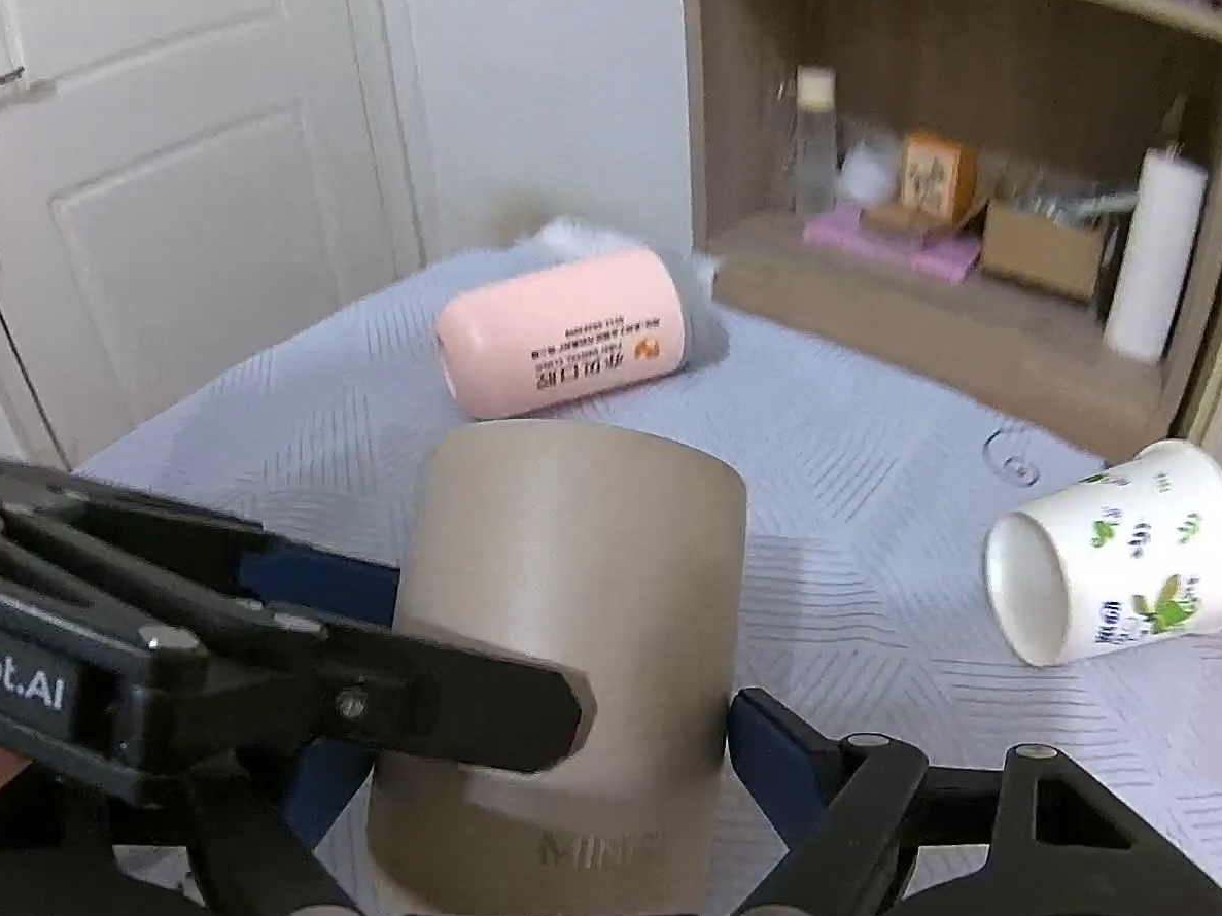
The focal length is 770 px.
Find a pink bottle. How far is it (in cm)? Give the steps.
Pixel: (570, 330)
Edge pixels: (442, 367), (689, 299)
Size in pixels = √((689 - 442)² + (367 - 299)²) = 256 px
Real size ≈ 11.2 cm
Distance = focal length × real size / size in pixels = 770 × 11.2 / 256 = 33.7 cm
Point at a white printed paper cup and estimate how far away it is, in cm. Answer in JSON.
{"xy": [1143, 554], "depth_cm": 18.0}
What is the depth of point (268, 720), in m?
0.086
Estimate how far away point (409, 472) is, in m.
0.319
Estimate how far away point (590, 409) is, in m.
0.343
